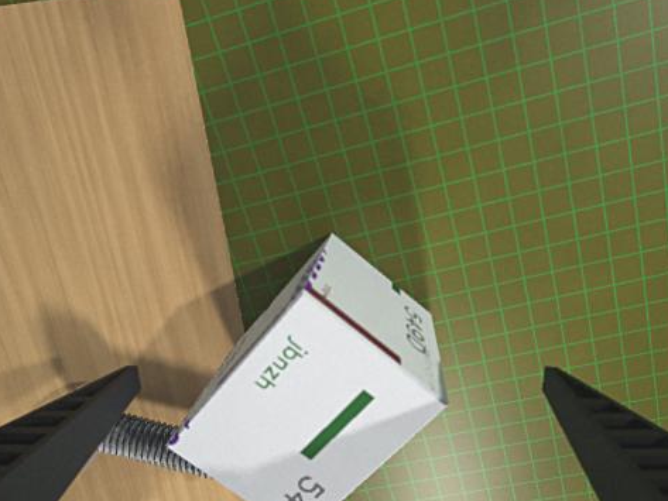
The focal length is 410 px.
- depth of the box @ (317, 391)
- Roughly 0.115m.
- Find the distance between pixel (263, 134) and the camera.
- It's roughly 0.149m from the lens.
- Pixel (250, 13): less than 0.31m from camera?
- yes
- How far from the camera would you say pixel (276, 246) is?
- I'd say 0.162m.
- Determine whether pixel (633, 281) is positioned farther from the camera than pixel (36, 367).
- no
